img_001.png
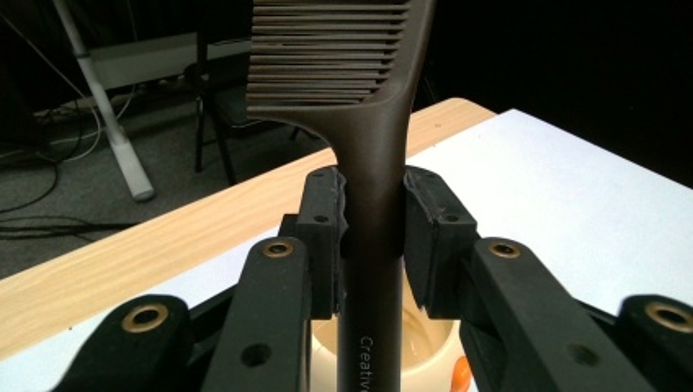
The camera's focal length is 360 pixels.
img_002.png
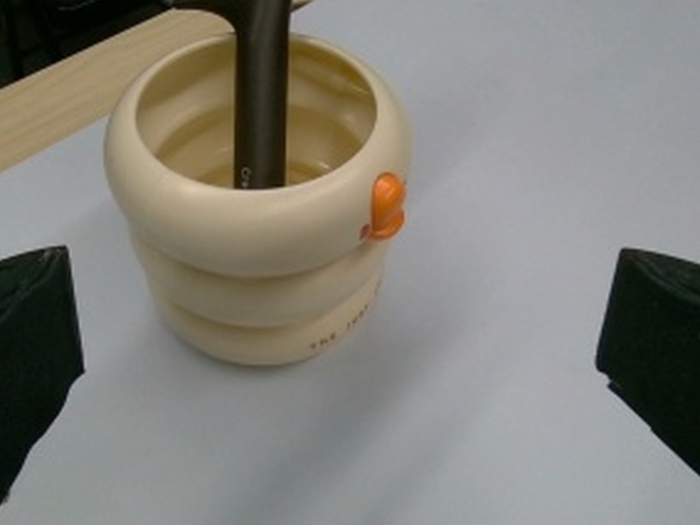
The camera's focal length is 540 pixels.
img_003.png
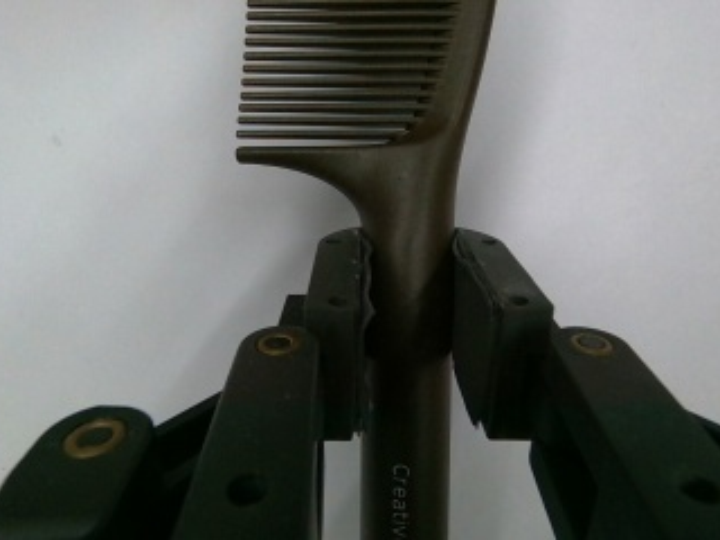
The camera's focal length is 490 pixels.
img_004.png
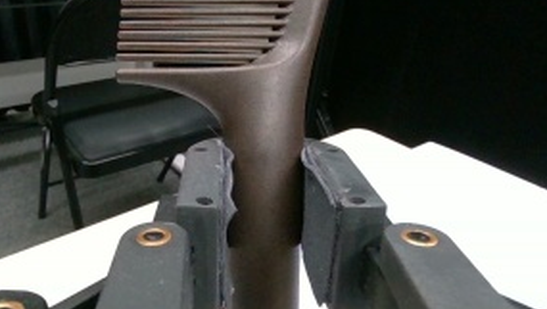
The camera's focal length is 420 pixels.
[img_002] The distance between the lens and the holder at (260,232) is 0.152 meters.
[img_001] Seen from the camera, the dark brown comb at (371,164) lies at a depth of 0.099 meters.
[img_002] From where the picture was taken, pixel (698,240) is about 0.289 meters away.
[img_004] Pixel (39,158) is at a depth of 1.575 meters.
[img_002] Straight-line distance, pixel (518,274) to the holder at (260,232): 0.156 meters.
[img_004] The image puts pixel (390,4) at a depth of 1.207 meters.
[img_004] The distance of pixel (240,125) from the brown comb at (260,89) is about 0.010 meters.
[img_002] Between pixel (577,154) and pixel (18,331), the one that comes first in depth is pixel (18,331).
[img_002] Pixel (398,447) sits 0.211 meters from the camera.
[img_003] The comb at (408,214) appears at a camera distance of 0.090 meters.
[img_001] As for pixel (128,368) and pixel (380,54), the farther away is pixel (380,54).
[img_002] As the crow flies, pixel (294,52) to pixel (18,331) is 0.158 meters.
